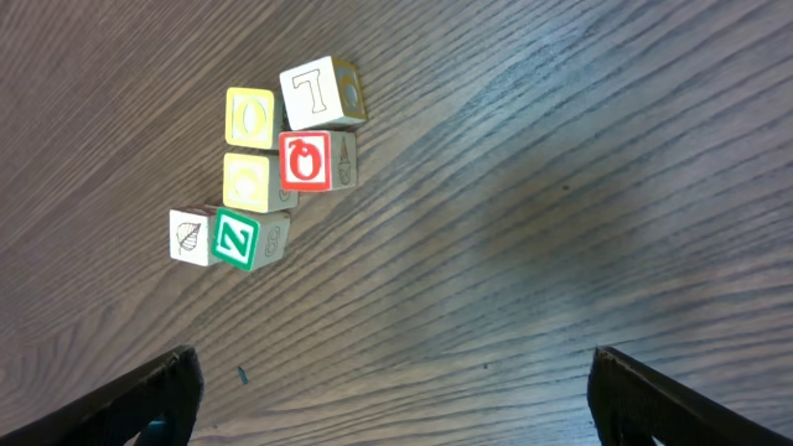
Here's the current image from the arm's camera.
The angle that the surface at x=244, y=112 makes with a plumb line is 89 degrees.
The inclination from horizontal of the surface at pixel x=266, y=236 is 89 degrees.
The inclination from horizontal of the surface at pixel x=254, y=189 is 0 degrees.
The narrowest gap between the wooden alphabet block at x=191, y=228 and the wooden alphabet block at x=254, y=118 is 1.8 inches.
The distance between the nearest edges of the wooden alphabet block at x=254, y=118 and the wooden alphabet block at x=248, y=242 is 1.4 inches.
